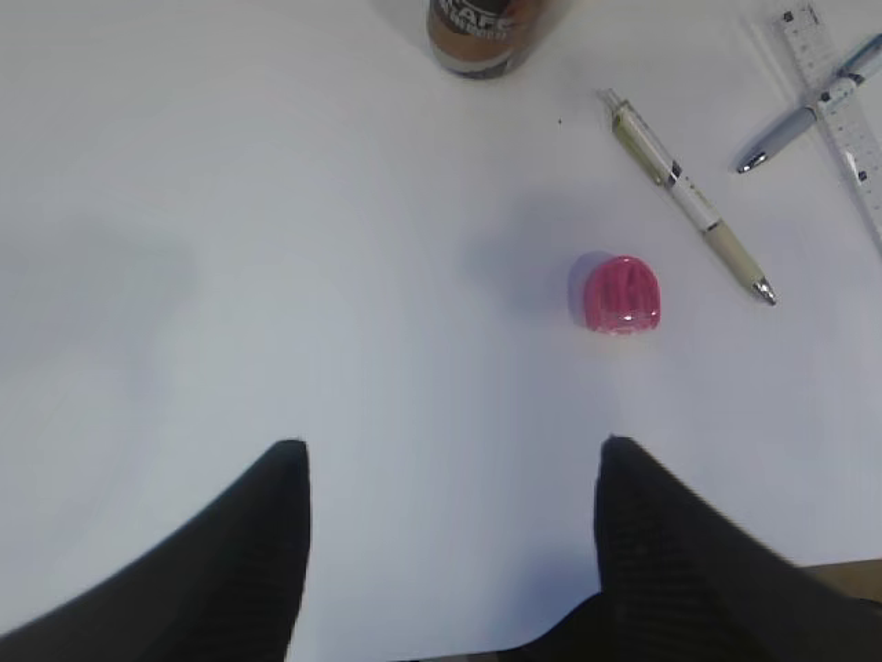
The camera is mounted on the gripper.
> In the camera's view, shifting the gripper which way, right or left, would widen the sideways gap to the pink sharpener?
Left.
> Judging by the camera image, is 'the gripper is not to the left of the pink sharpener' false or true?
False.
